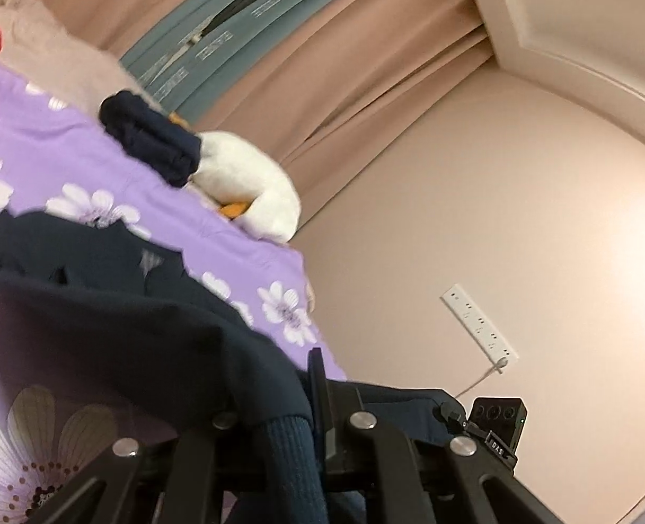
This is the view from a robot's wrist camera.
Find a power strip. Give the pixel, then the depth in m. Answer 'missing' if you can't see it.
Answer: <480, 326>, 1.13 meters
